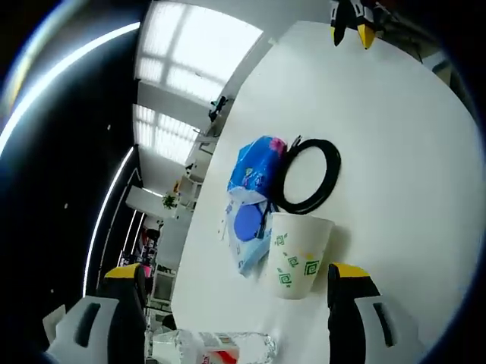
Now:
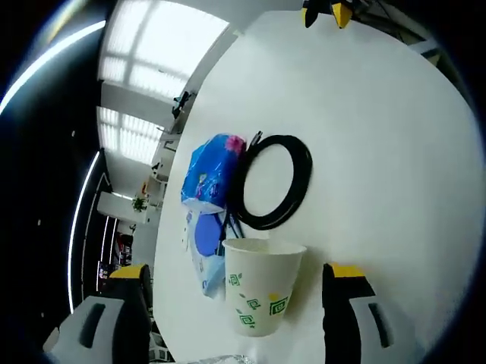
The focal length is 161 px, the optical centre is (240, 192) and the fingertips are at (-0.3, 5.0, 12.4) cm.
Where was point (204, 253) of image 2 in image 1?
[243, 238]
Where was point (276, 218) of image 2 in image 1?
[308, 205]
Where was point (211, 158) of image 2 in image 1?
[257, 155]
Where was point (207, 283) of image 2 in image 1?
[244, 263]
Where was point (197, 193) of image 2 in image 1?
[244, 184]
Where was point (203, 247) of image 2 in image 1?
[242, 233]
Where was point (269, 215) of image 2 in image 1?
[304, 203]
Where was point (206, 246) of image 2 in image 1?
[245, 232]
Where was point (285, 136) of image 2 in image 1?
[321, 140]
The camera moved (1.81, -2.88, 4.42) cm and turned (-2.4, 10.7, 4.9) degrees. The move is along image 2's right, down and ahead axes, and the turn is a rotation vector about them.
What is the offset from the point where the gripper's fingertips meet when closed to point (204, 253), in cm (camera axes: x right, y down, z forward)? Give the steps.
In image 1: (243, 238)
Lens distortion: too large to triangulate
Depth: about 28.3 cm
Right of the camera: about -6.8 cm
Down from the camera: about 11.5 cm
Offset = (right, down, depth) - fingertips = (-6.8, 11.5, 28.3) - (-0.3, 5.0, 12.4) = (-6.5, 6.5, 15.9) cm
Between the fingers? no
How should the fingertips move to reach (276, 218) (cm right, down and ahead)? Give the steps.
In image 1: (308, 205)
Lens distortion: small
Corrected for the turn = (308, 205) rotated by (2.4, -10.7, -4.9) degrees = (275, 193)
Disparity in y = 193 - 218 = -25 px
Pixels from centre = 193 - 192 = 1 px
Depth = (focal length * move down - pixels from centre * move ahead) / disparity = (161 * (-2.88) - 1 * 4.42) / (-25) = (-463.68 - 4.42) / (-25) = -468.1 / (-25) = 18.7 cm
Right of the camera = (x - centre x) * depth / focal length = (276 - 240) * 18.7 / 161 = 4.2 cm
Down from the camera = (y - centre y) * depth / focal length = (218 - 192) * 18.7 / 161 = 3.0 cm
Offset = (right, down, depth) - fingertips = (4.2, 3.0, 18.7) - (-0.3, 5.0, 12.4) = (4.5, -2.0, 6.3) cm
Between the fingers? no
